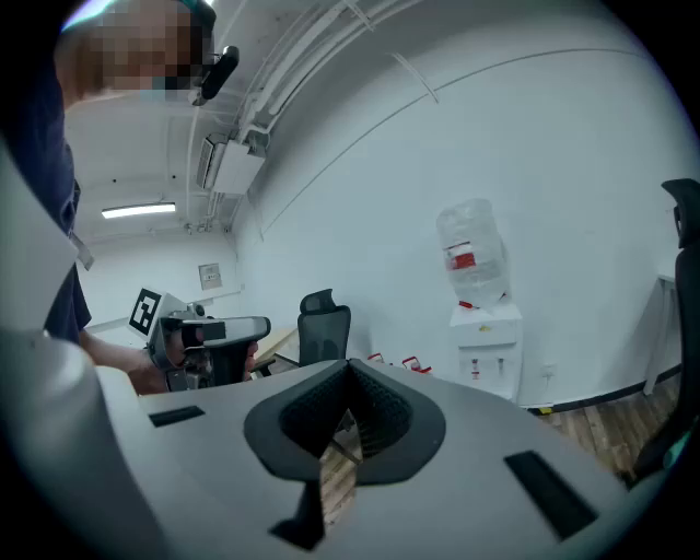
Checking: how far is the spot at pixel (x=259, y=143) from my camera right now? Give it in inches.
61.0 inches
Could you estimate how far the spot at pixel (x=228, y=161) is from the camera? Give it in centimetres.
138.5 centimetres
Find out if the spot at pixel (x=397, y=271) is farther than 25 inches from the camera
yep
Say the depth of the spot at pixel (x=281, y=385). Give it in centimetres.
7.1 centimetres
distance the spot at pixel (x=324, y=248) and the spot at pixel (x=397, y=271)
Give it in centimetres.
69.4 centimetres
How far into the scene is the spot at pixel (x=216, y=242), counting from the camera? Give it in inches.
114.0 inches
